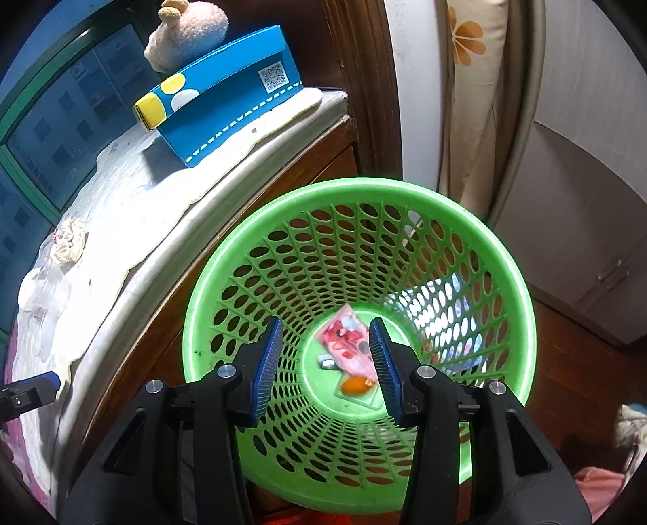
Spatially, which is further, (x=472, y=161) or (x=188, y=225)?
(x=472, y=161)

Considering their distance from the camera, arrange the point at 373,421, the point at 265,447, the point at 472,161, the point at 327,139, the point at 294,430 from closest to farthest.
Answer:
the point at 265,447 → the point at 294,430 → the point at 327,139 → the point at 373,421 → the point at 472,161

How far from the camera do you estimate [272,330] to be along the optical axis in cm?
10.6

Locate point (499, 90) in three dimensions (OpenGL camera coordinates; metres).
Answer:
(0.421, 0.412, -0.384)

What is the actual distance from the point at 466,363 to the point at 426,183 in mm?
543

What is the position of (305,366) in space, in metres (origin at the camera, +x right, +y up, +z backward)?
(-0.031, -0.167, -0.369)

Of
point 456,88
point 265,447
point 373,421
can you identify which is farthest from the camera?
point 456,88

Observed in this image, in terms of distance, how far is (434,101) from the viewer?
0.438 metres

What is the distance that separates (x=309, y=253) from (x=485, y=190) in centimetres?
66.7

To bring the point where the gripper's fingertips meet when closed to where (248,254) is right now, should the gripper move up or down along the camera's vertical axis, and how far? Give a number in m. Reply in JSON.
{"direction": "up", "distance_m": 0.042}

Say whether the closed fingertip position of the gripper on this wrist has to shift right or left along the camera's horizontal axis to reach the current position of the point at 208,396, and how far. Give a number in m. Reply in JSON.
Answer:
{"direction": "left", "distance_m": 0.037}

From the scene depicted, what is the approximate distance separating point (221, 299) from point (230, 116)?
0.171 m

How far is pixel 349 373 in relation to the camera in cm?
34.5

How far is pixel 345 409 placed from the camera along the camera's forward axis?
1.087 feet

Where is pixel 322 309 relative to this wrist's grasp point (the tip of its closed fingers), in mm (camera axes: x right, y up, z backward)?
(-5, -39, -251)

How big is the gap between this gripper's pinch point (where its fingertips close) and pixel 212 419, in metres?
0.083

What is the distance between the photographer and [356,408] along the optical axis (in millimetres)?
331

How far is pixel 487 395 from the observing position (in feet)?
0.199

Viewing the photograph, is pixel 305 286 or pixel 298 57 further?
pixel 305 286

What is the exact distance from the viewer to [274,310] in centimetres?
28.6

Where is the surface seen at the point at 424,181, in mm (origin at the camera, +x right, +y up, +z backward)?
(266, 211, -607)

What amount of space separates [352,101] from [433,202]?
0.149 metres

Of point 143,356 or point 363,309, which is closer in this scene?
point 143,356

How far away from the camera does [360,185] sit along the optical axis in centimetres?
21.9

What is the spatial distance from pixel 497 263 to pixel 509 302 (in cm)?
3.4

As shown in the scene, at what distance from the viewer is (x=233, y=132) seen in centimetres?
21.0

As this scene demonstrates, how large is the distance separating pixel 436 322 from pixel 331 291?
15.2cm
